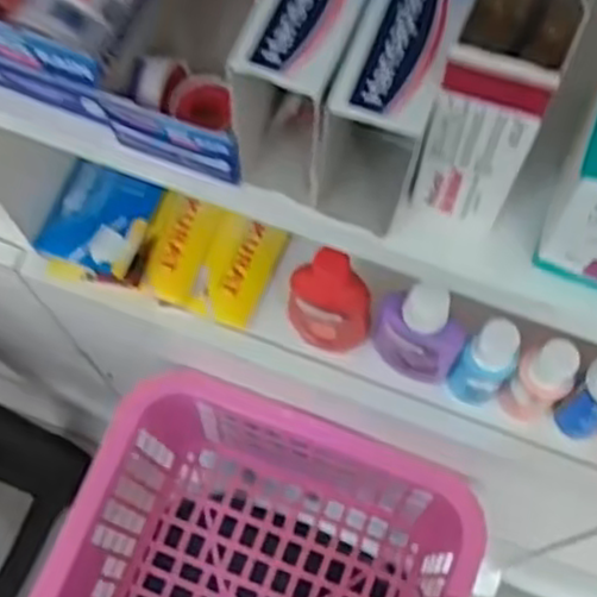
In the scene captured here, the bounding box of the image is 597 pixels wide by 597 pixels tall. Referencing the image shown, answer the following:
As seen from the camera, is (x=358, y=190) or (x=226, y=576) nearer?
(x=358, y=190)

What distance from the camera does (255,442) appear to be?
2.692 feet

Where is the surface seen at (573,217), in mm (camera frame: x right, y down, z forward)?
(114, -33, 364)

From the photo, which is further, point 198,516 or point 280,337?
point 198,516

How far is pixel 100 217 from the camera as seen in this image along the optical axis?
64.8 centimetres

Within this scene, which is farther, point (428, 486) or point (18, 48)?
point (428, 486)

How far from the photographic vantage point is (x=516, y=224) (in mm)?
425

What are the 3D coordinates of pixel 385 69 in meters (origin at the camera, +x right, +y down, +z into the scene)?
(0.034, -0.088, 0.349)

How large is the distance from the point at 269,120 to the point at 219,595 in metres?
0.499

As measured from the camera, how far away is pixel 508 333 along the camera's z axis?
0.529 metres

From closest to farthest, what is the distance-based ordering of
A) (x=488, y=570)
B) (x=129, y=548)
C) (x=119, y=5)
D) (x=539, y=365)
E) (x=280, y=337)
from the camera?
(x=119, y=5), (x=539, y=365), (x=280, y=337), (x=129, y=548), (x=488, y=570)

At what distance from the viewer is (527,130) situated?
1.139 feet

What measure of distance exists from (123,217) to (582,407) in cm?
34.9

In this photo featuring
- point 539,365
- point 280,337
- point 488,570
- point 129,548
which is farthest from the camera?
point 488,570

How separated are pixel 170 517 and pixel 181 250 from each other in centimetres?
29.0

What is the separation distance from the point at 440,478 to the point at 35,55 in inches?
16.88

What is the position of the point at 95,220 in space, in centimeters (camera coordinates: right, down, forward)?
(-15.0, -5.7, 64.8)

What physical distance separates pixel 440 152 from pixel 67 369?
630 millimetres

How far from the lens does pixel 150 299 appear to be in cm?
63.7

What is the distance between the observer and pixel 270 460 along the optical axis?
0.817 m

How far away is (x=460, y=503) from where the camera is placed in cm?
66.1

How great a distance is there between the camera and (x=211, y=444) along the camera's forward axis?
0.828m

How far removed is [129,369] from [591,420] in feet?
1.620
